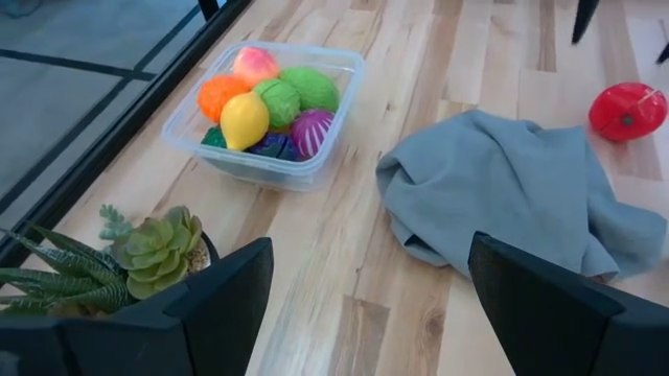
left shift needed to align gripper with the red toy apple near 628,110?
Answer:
No.
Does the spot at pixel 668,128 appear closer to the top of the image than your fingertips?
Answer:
Yes.
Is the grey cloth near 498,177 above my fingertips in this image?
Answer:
Yes.
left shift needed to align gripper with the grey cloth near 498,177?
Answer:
No.
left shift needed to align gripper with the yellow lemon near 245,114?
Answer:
Yes.
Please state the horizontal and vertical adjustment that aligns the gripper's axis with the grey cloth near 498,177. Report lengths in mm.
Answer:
Right by 125 millimetres, down by 31 millimetres.
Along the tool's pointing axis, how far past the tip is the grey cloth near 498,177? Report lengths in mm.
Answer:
Approximately 177 millimetres.
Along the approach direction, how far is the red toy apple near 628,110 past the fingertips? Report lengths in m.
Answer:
Approximately 0.233 metres.
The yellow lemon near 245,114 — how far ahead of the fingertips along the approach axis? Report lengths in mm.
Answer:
Approximately 213 millimetres.
